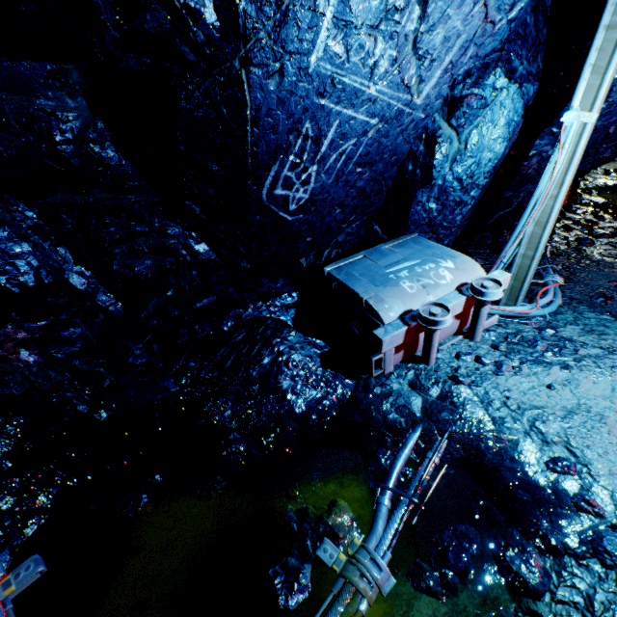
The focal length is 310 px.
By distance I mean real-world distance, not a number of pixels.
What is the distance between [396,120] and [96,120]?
8.72ft

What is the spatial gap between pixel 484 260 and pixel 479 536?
14.3 feet

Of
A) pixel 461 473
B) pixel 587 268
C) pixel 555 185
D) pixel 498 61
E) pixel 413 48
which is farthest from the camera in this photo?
pixel 587 268

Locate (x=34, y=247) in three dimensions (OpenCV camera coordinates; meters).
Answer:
(-2.46, -0.55, 2.77)

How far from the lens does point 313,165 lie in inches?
116

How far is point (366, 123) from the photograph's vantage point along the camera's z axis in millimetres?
2793

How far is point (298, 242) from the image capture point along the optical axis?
3.80m

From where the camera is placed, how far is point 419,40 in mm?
2385

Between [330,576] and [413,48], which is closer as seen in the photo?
[330,576]

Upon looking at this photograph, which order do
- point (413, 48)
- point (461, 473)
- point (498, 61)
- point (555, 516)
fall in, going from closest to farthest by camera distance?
point (555, 516) → point (461, 473) → point (413, 48) → point (498, 61)

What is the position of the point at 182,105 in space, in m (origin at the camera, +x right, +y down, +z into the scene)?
(-0.95, -1.53, 2.33)

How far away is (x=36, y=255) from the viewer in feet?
9.17

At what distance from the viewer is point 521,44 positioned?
273 cm

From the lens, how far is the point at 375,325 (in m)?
2.86

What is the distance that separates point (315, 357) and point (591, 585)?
84.4 inches

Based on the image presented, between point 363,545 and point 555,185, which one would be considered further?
point 555,185

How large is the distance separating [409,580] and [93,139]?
391cm

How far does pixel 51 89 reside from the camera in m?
2.38

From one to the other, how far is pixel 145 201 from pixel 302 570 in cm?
335

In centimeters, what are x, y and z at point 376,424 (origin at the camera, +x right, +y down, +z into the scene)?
(54, 93, 247)

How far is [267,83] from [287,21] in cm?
36

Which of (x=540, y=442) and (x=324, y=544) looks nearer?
(x=324, y=544)

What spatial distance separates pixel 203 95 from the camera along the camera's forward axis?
88.4 inches
